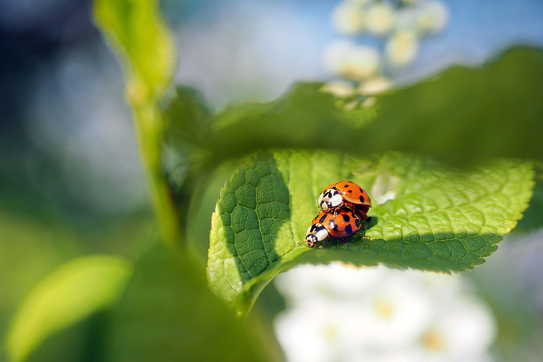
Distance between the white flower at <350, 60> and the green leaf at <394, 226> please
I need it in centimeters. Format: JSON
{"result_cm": 3.6}
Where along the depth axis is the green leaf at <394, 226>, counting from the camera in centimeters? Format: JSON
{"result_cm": 5.3}
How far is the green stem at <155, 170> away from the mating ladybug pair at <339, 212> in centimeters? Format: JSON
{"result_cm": 2.2}
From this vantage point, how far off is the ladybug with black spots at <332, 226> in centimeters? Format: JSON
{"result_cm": 5.9}
